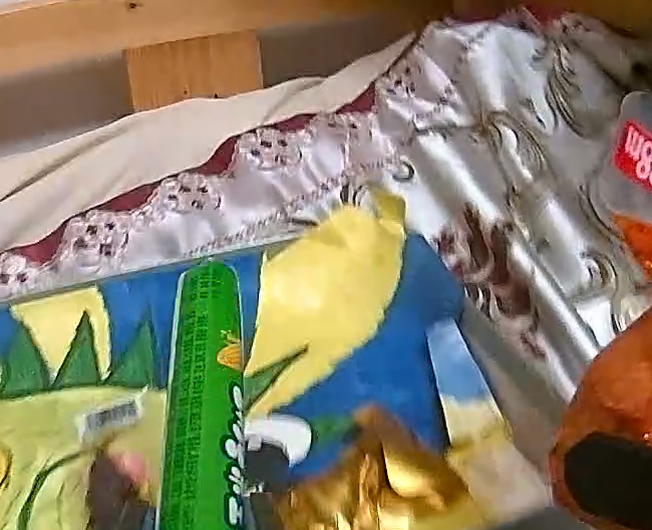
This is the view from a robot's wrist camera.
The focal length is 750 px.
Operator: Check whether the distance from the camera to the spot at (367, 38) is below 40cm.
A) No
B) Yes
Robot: A)
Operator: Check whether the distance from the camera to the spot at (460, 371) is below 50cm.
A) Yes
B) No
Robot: A)
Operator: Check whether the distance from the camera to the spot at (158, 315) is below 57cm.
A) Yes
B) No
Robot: A)
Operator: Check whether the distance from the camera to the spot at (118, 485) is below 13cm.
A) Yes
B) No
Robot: B)
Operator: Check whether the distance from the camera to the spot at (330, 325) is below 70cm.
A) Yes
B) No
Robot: A)
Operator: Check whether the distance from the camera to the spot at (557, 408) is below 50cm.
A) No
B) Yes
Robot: B)
